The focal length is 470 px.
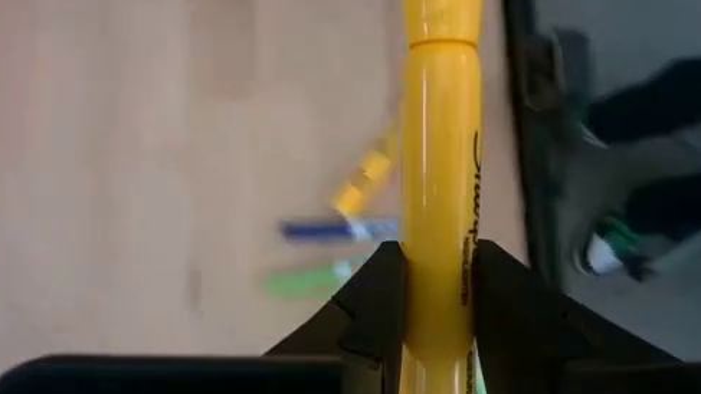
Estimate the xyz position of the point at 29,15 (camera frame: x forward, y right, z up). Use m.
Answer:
(0.312, -0.210, 0.120)

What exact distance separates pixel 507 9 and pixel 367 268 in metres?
0.344

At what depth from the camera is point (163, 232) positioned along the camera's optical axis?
1.012 ft

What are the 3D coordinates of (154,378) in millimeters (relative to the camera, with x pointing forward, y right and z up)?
(36, -15, -14)

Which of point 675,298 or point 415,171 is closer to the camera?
point 415,171

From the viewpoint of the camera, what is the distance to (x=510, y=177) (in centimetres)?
34.9

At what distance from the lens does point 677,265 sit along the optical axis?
3.765 feet

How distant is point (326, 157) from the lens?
329 millimetres

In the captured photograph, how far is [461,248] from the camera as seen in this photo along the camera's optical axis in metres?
0.088

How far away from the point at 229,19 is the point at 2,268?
0.213 m

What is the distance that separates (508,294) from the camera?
0.248 feet

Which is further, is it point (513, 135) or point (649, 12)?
point (649, 12)

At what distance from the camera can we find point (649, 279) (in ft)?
3.946

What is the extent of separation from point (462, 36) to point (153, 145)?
273mm

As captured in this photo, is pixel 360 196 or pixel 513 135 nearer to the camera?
pixel 360 196

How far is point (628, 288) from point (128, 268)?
4.151ft

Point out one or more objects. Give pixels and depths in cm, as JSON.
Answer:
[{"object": "yellow marker", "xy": [439, 135], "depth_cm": 8.7}]

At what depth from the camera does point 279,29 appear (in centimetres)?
33.5
